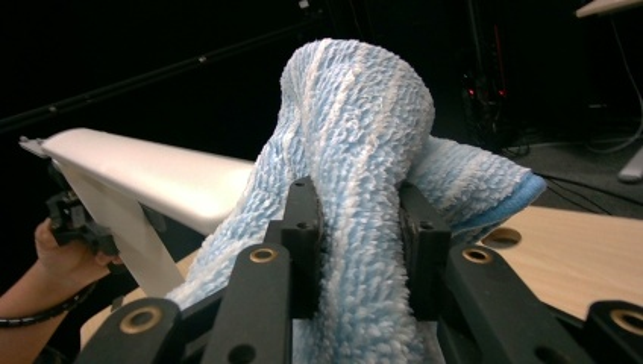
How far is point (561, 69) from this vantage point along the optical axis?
163.2 cm

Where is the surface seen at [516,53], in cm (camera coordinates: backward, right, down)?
(-181.3, 108.9, -71.7)

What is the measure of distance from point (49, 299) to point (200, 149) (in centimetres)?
108.6

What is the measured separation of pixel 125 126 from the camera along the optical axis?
1.226 meters

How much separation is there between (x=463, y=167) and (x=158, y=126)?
1383mm

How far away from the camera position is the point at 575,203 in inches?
55.11

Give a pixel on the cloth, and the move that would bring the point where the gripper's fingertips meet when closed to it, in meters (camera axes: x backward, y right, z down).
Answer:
(357, 152), offset (0.020, 0.001, -0.017)

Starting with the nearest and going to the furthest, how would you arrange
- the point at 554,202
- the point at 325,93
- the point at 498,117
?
the point at 325,93 < the point at 554,202 < the point at 498,117

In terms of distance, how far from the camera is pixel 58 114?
1.107m

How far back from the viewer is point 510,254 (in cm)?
41.1

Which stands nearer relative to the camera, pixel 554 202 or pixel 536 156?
pixel 554 202

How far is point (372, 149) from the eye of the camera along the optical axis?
3.63 inches

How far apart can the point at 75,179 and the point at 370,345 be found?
339mm

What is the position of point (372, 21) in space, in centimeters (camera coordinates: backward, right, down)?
(-161.3, 25.7, -79.2)

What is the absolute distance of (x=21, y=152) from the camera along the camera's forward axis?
107.6 centimetres

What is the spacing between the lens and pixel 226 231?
113mm

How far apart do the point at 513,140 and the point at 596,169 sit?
1.687 ft
